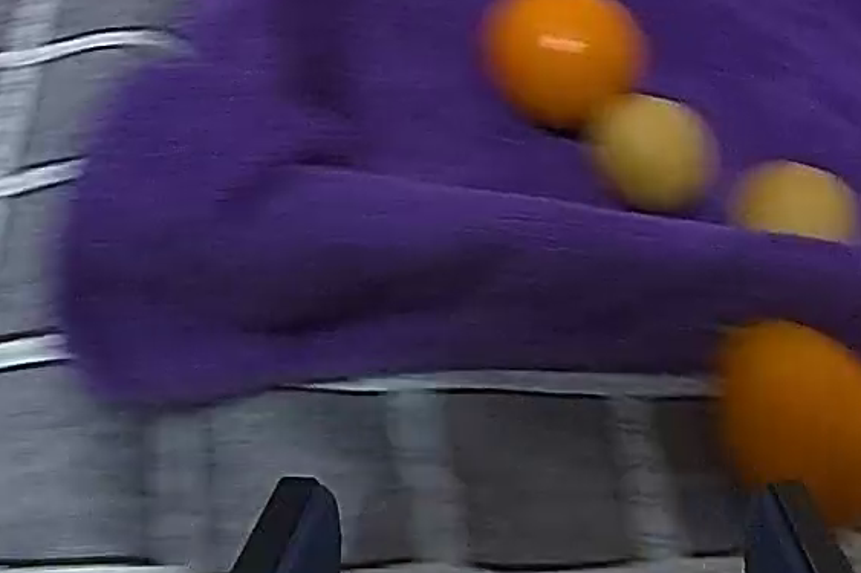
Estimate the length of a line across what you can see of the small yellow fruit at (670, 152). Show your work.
Actual span ≈ 2.6 cm
Edges: (594, 152), (714, 152)
Span in the image = 714 - 594 = 120 px
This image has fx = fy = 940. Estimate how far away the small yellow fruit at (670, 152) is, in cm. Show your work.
Distance = focal length · actual span / span in the image = 940 · 2.6 / 120 = 20.4 cm
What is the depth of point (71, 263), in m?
0.13
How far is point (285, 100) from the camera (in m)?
0.14
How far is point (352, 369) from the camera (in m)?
0.16
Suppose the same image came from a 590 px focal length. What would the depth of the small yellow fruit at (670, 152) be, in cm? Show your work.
Distance = focal length · actual span / span in the image = 590 · 2.6 / 120 = 12.8 cm
